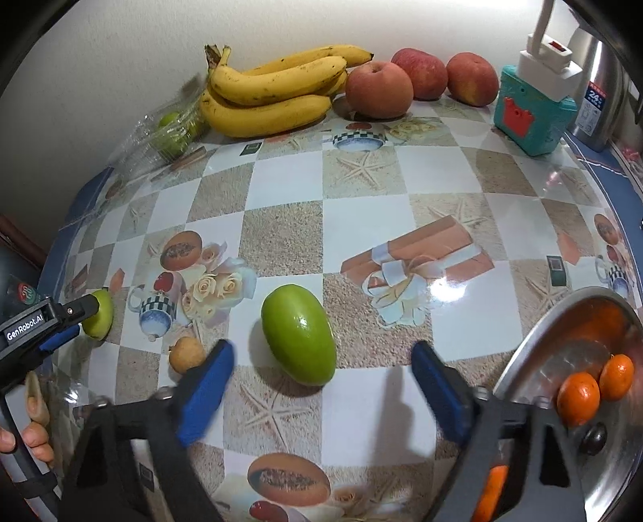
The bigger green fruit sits 0.117 metres from the camera.
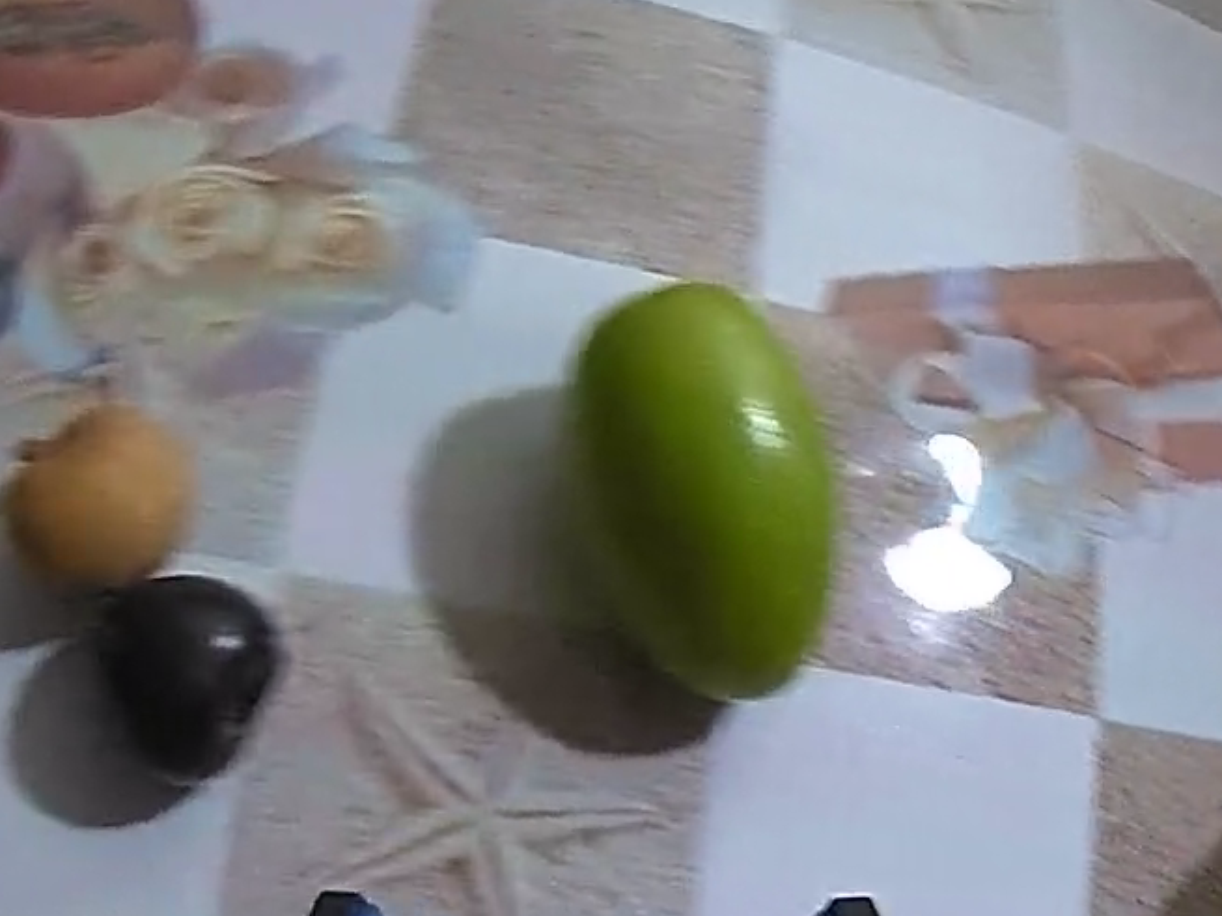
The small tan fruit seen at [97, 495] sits 0.138 metres from the camera.
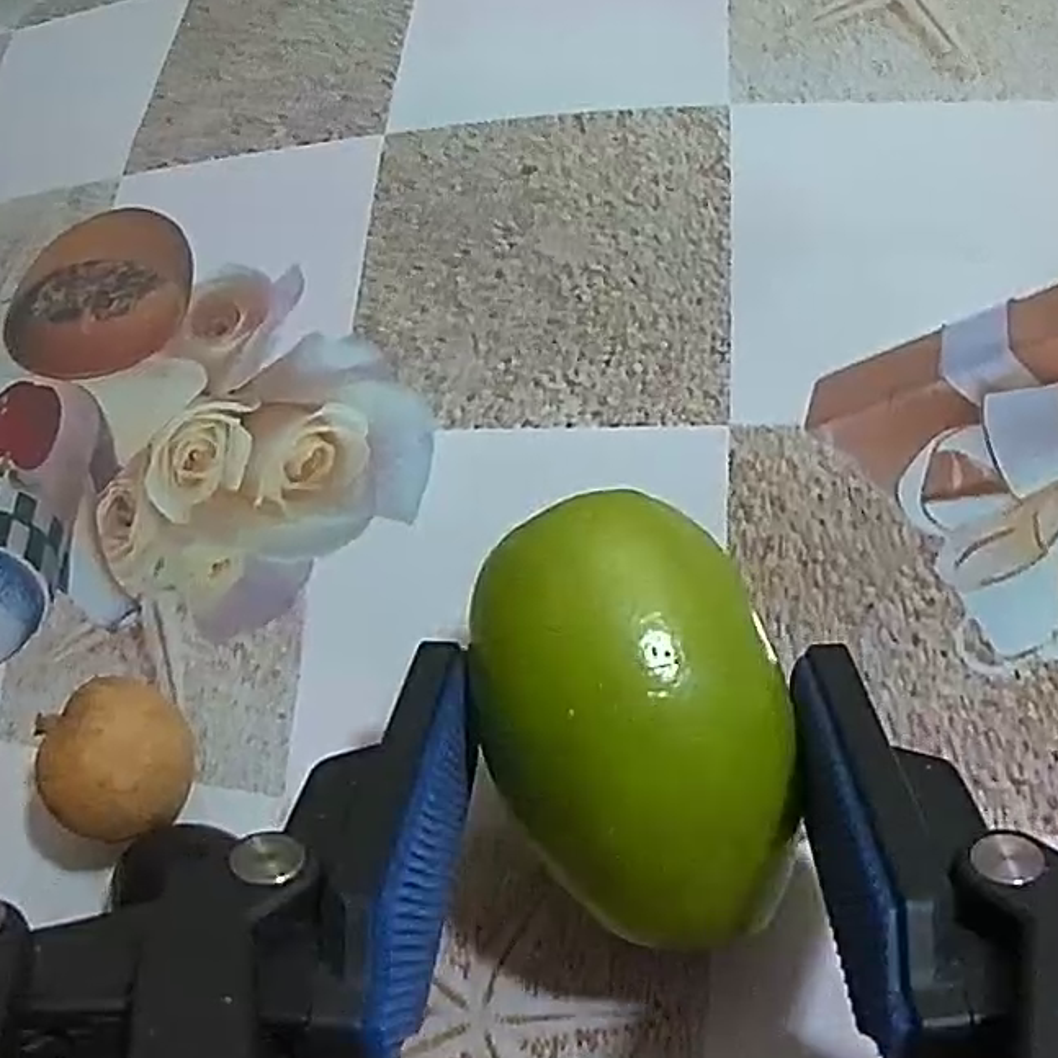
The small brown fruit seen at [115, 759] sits 0.127 metres from the camera.
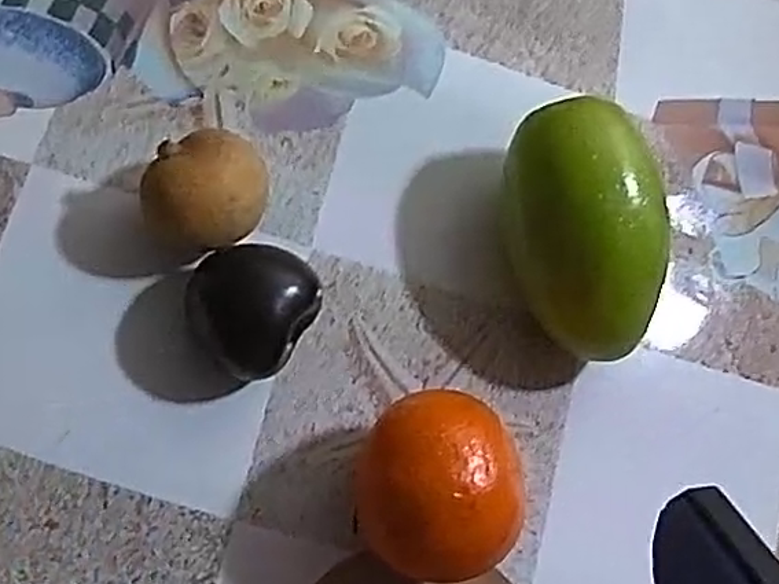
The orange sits 0.144 metres from the camera.
